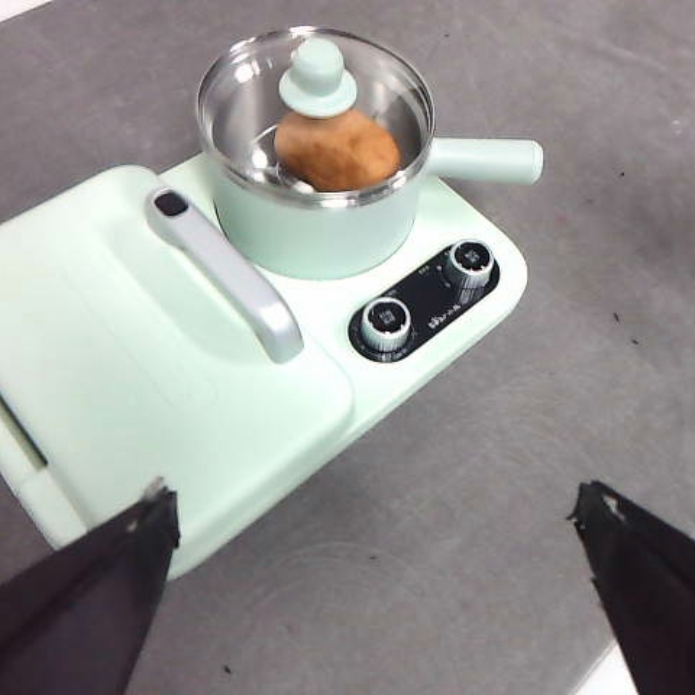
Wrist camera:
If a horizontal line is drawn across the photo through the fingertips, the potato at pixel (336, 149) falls above it.
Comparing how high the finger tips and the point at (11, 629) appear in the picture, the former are higher.
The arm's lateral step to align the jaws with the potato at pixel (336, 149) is 3 centimeters left.
